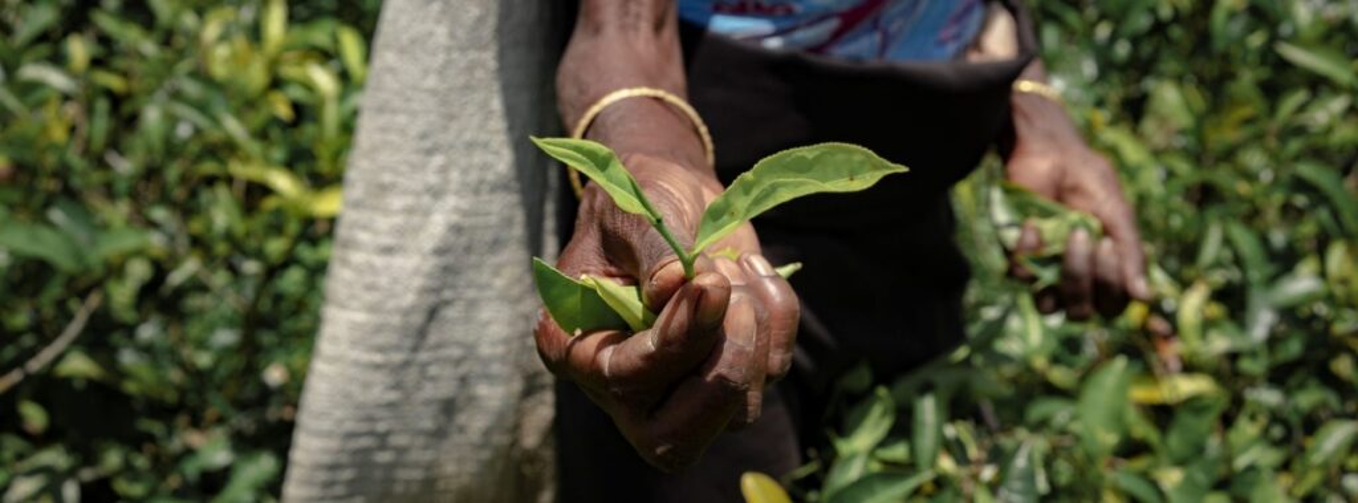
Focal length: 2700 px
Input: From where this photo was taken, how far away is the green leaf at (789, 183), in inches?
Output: 37.1 in
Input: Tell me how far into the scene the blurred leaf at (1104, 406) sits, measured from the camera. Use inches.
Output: 60.7 in
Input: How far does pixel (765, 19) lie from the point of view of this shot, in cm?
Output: 123.4 cm
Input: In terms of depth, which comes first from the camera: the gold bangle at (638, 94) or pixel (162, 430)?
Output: the gold bangle at (638, 94)
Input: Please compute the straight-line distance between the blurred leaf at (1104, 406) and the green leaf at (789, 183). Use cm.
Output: 64.4 cm
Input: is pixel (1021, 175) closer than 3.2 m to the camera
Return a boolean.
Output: true
